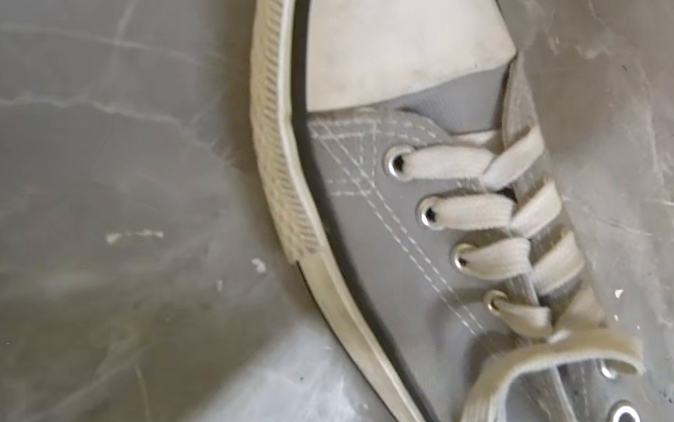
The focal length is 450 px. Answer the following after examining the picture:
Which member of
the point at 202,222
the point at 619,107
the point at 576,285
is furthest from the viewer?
the point at 619,107

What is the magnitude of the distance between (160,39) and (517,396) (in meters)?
0.14

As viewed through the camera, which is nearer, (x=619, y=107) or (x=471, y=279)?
(x=471, y=279)

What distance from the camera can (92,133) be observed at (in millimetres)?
129

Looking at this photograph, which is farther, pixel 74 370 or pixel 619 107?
pixel 619 107

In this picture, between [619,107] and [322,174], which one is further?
[619,107]

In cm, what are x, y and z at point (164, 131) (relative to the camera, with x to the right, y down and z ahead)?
(-4.3, -2.0, 13.4)

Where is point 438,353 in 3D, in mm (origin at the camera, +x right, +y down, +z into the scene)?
(30, 38, 128)

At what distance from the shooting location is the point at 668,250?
0.726 feet

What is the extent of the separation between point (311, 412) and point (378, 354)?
3.1 centimetres

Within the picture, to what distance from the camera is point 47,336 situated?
12.2 centimetres

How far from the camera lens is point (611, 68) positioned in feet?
0.69

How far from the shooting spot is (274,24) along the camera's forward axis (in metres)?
0.12

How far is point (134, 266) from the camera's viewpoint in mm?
130

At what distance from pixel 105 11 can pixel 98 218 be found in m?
0.05

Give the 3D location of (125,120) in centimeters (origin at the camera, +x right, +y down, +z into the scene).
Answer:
(-5.1, -2.1, 13.1)

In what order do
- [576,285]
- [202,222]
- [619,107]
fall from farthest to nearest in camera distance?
[619,107]
[202,222]
[576,285]

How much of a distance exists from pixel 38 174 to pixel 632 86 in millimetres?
250

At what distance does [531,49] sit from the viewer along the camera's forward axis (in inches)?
7.41

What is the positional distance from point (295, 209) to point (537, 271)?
0.218 ft

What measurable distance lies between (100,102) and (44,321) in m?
0.05

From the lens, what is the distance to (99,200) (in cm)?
12.8

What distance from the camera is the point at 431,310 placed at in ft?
0.42
